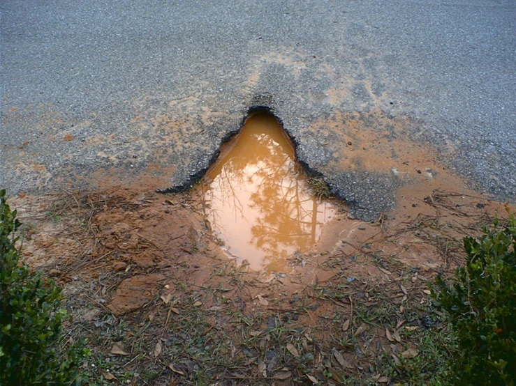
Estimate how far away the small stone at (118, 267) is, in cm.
344.1
